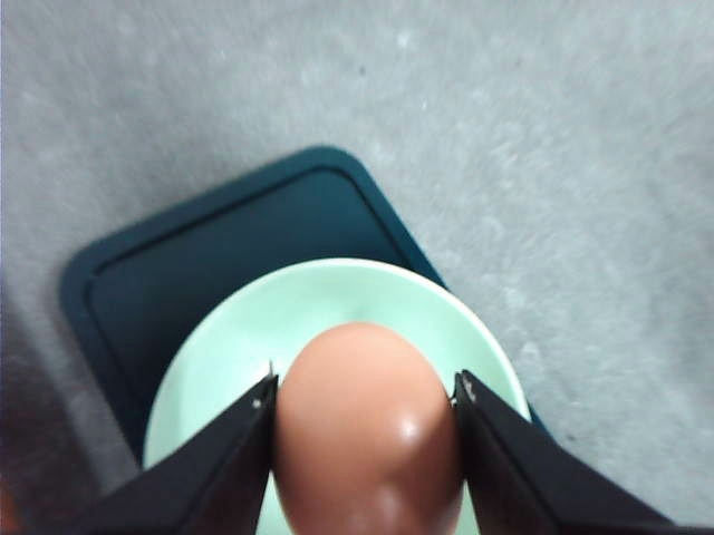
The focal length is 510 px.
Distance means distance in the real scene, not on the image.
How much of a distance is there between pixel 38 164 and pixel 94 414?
0.132 meters

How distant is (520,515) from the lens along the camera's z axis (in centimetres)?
8.3

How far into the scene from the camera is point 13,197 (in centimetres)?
25.1

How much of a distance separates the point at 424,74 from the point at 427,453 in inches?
10.88

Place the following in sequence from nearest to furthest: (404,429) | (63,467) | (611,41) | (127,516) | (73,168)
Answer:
1. (127,516)
2. (404,429)
3. (63,467)
4. (73,168)
5. (611,41)

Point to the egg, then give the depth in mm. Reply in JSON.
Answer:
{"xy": [369, 429], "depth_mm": 101}

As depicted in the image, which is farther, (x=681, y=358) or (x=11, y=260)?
(x=681, y=358)

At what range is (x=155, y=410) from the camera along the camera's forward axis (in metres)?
0.175

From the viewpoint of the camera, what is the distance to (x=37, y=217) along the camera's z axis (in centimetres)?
25.0

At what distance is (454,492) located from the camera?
105mm

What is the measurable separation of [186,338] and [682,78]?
37.3 centimetres

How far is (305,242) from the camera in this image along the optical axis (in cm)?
26.8

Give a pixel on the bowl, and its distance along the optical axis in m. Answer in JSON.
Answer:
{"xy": [324, 307], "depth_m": 0.220}

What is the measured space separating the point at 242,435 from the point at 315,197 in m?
0.196

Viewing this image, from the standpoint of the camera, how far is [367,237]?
0.904ft

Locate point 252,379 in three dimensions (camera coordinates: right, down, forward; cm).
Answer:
(-5.0, 4.8, 21.5)

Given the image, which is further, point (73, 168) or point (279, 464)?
point (73, 168)

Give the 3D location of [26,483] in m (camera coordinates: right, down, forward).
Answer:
(-0.141, 0.089, 0.207)

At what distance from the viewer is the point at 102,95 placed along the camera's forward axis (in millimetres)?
280
